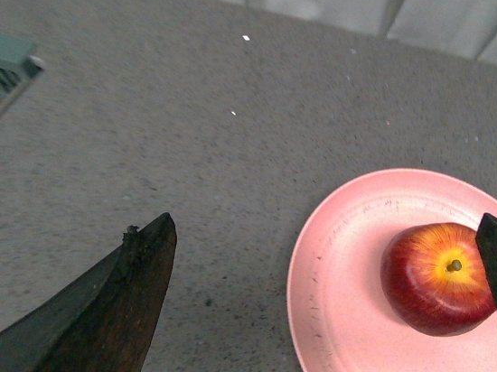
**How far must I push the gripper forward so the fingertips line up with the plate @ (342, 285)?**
Around 12 cm forward.

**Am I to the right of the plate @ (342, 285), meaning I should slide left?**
No.

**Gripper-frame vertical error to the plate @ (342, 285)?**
The gripper should go 16 cm down.

